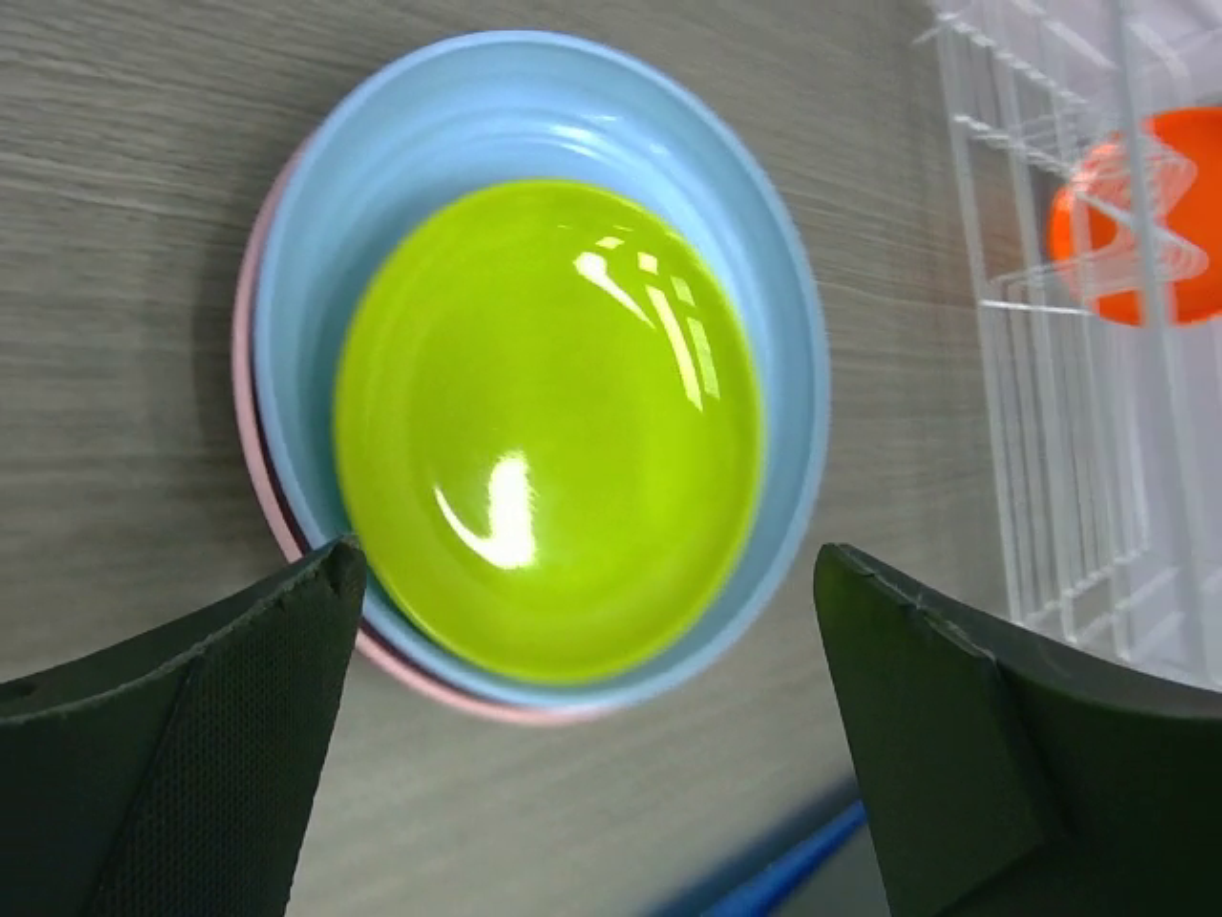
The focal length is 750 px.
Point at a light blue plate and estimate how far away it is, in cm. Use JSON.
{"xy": [482, 109], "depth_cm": 22.0}
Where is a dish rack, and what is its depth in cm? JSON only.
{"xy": [1104, 409], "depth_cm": 62.3}
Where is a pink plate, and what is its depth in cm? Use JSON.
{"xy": [379, 654], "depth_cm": 18.3}
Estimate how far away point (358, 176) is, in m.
0.194
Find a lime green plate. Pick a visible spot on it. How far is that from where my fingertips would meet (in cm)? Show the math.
Where the fingertips would meet: pixel (595, 554), depth ≈ 14.9 cm
Lime green plate: pixel (548, 434), depth ≈ 24.1 cm
Ahead = object depth - fingertip depth = 24.1 - 14.9 = 9.2 cm
Right of the fingertips ≈ -1.7 cm
Down from the fingertips ≈ -2.7 cm
Straight-line distance = √(ahead² + right² + down²) = √(9.2² + (-1.7)² + (-2.7)²) = 9.7 cm
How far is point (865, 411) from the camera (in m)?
0.389
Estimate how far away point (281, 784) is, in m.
0.109
